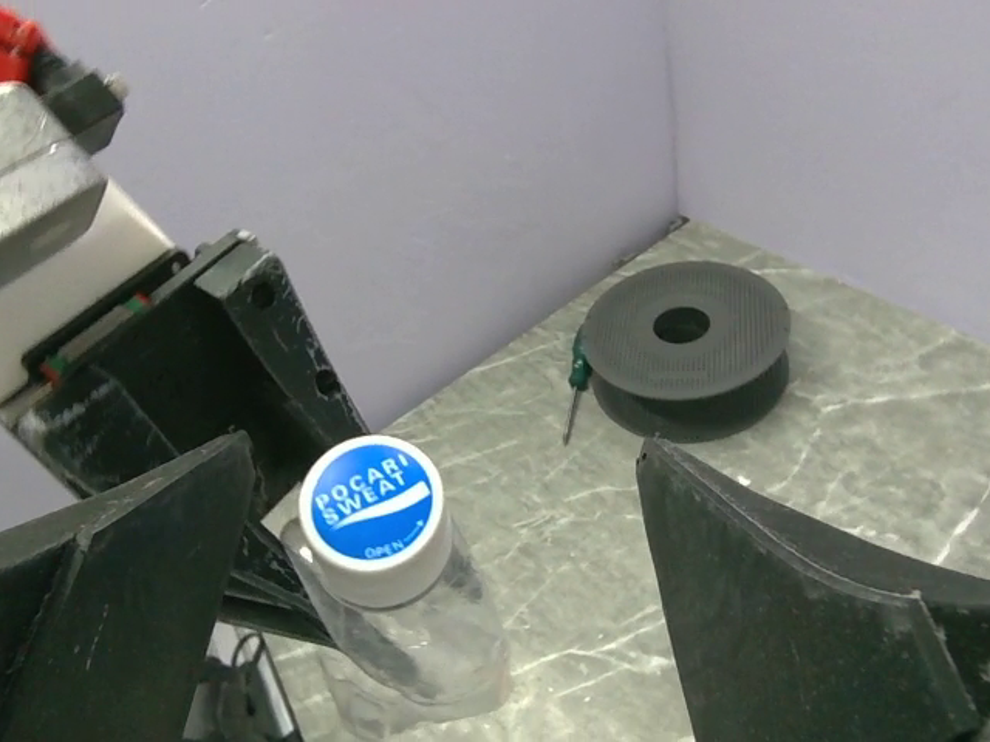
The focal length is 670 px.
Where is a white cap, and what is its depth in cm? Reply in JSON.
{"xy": [375, 521], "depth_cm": 13.1}
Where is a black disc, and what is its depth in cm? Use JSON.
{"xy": [689, 325], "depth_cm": 68.2}
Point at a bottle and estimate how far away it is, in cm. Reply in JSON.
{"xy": [415, 671], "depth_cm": 16.0}
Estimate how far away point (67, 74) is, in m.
0.136
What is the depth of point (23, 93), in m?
0.125
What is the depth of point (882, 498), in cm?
55.1
